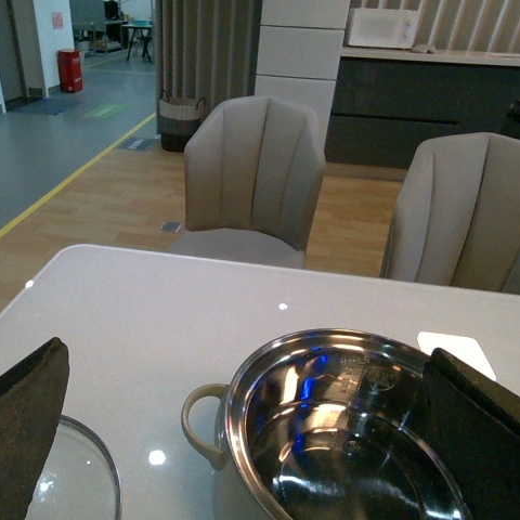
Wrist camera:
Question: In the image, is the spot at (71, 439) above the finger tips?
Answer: No

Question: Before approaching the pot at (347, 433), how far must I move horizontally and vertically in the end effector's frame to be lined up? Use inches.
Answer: 5.3 in right, 11.5 in down

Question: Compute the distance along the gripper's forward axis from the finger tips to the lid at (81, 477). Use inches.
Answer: 7.7 in

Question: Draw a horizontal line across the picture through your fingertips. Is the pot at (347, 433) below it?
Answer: Yes

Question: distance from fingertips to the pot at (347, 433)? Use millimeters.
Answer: 387 mm

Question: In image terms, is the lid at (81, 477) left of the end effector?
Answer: Yes

